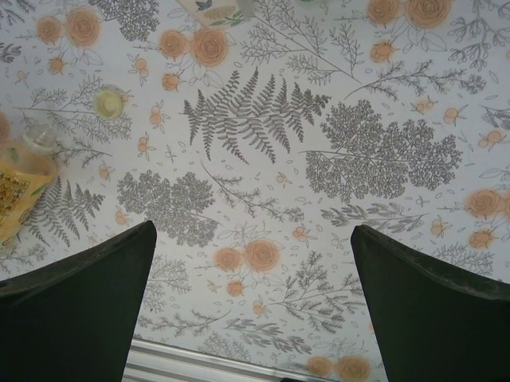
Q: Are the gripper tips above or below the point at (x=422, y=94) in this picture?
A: Below
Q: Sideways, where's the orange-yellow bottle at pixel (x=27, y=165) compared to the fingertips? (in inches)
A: Left 9.8 inches
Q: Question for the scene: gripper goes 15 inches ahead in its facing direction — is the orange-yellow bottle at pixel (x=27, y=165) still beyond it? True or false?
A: False
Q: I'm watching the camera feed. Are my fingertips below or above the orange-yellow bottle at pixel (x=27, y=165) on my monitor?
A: Below
